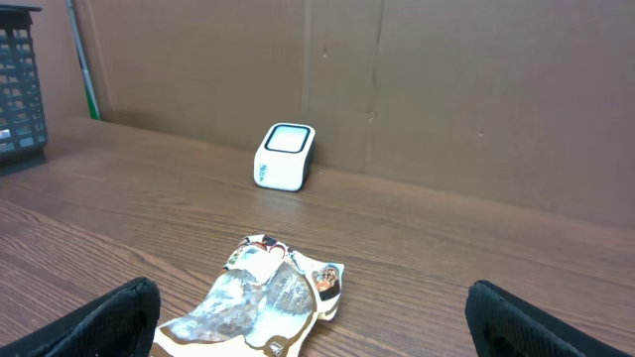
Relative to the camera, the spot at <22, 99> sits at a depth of 558 millimetres.
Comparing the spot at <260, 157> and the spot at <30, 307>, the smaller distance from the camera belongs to the spot at <30, 307>.
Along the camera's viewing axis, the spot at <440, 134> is 569 millimetres out.
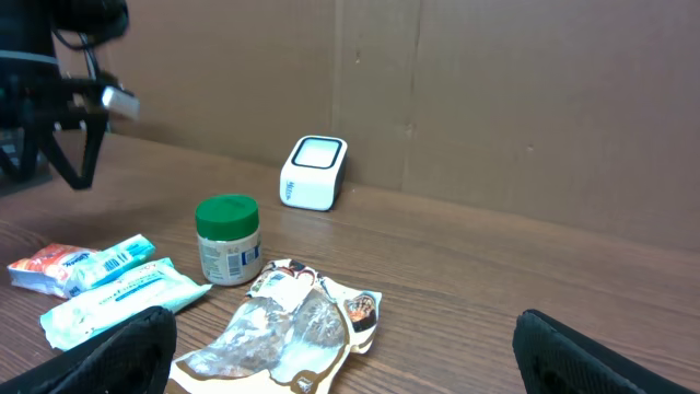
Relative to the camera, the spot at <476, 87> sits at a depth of 539 millimetres.
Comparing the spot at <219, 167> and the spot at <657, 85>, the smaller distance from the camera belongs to the spot at <657, 85>.
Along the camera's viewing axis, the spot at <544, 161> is 537 millimetres out.
